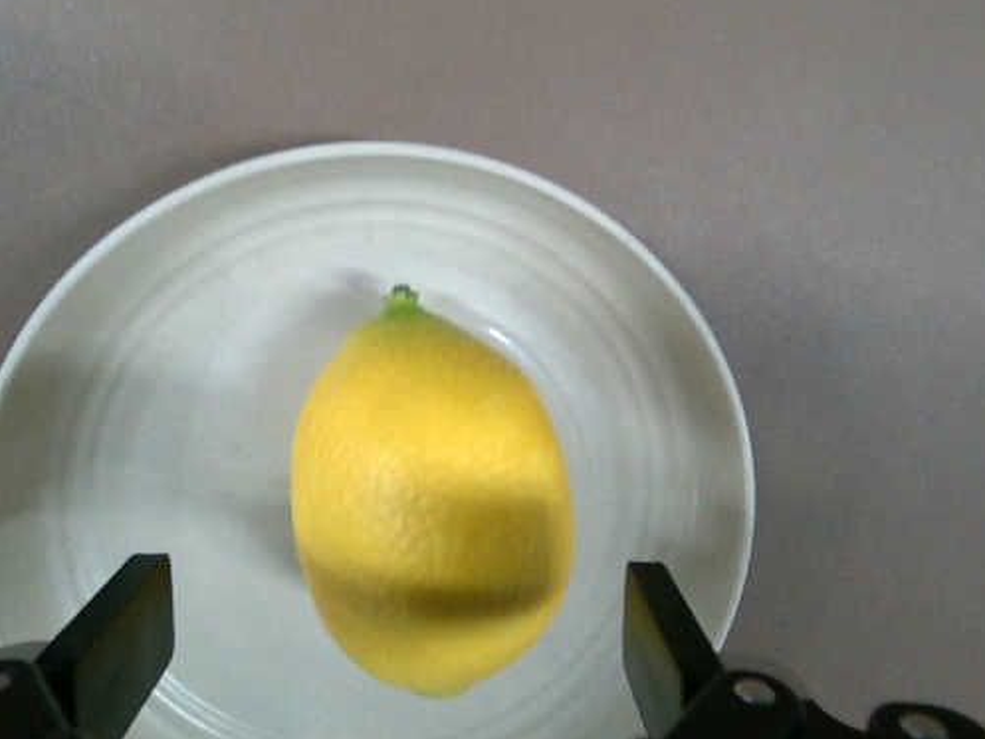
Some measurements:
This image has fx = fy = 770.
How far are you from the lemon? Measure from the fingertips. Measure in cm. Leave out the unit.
2.6
